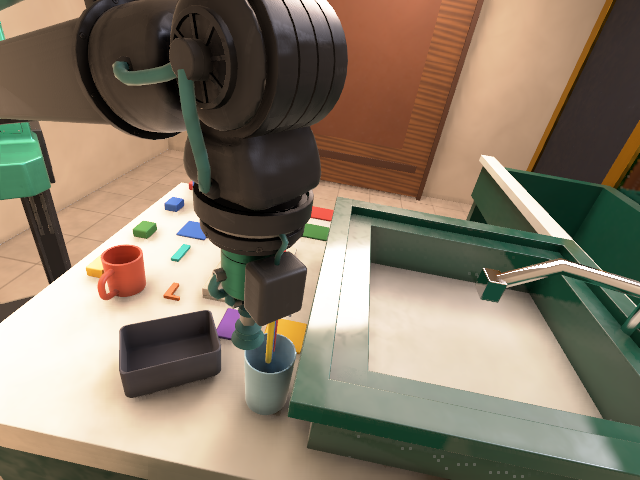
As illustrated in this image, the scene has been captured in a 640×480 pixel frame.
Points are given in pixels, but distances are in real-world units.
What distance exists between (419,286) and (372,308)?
0.493 feet

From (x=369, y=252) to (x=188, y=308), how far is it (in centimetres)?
35.6

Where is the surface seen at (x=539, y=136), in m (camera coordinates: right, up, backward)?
(1.929, 0.910, -3.090)

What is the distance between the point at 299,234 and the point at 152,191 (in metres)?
2.921

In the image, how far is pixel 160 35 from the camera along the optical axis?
0.164 metres

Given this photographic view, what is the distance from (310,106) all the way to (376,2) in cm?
306.5

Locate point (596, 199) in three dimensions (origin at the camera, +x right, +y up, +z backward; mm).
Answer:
(1681, 246, -2138)

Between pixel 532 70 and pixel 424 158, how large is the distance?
41.59 inches

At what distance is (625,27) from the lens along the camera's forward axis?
2.306m

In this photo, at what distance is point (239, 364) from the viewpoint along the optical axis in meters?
0.553

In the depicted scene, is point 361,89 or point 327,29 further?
point 361,89

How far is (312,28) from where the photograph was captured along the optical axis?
0.493ft

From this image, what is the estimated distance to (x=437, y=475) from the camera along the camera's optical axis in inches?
17.72

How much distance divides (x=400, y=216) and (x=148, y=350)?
57.7 centimetres

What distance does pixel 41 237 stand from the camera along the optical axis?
1199mm

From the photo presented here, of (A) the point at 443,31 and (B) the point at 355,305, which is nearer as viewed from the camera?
(B) the point at 355,305

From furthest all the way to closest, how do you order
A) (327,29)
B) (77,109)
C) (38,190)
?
1. (38,190)
2. (77,109)
3. (327,29)

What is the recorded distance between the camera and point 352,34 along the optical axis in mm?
2786

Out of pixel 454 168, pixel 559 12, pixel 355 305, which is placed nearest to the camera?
pixel 355 305

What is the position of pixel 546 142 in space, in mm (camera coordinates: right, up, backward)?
(1912, 823, -2968)

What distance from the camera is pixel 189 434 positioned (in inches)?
17.82

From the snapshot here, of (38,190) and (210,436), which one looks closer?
(210,436)

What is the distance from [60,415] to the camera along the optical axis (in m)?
0.450
